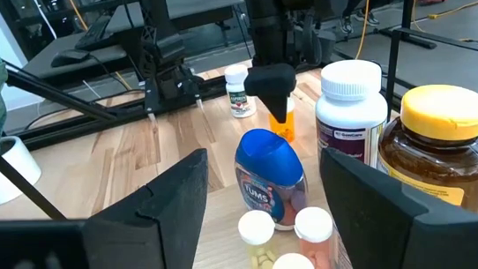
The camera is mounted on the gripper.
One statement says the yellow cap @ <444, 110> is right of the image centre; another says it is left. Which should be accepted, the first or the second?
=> The first
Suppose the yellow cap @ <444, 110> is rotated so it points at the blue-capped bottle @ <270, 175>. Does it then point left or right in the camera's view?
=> Left
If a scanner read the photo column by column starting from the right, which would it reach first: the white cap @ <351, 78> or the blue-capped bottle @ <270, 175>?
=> The white cap
